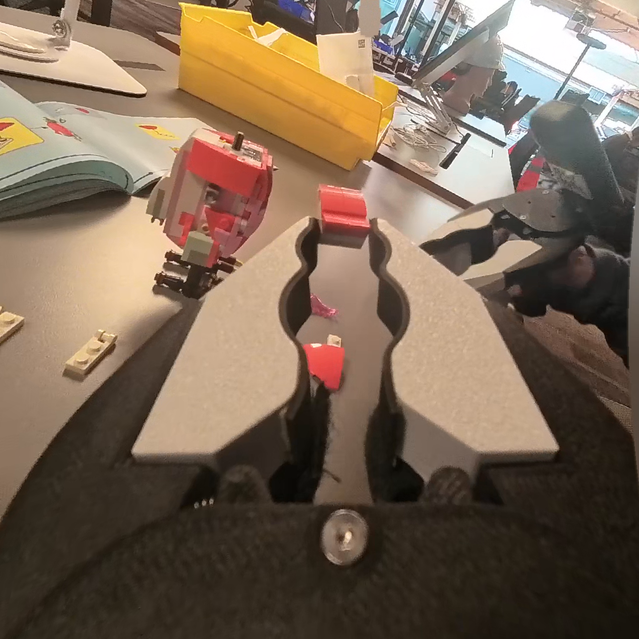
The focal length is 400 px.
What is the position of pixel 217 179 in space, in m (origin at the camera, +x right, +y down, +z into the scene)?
(-0.048, -0.070, 0.191)

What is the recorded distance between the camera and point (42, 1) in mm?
2500

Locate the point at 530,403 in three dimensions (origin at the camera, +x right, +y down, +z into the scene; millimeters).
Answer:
(38, 14, 72)

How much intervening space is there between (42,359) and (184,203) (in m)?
0.091

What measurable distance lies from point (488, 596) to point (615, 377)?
3.349 feet

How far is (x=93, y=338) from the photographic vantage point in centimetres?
18.9

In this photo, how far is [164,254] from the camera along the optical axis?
0.257m

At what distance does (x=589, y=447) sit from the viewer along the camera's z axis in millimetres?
65

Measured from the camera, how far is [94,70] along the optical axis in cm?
44.3

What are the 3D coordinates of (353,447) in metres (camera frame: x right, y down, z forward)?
(0.018, 0.058, 0.203)

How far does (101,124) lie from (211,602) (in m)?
0.386

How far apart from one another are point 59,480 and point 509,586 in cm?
6.3

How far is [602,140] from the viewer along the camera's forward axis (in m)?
0.277

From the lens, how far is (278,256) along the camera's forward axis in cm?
11.0

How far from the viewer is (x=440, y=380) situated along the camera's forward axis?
0.251 ft

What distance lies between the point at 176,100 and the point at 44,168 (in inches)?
12.68

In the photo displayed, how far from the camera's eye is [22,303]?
19.4cm
